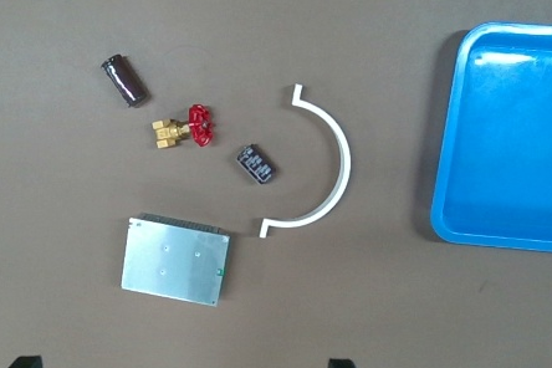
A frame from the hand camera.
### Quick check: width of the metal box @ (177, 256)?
~12.8 centimetres

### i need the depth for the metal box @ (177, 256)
~62.1 centimetres

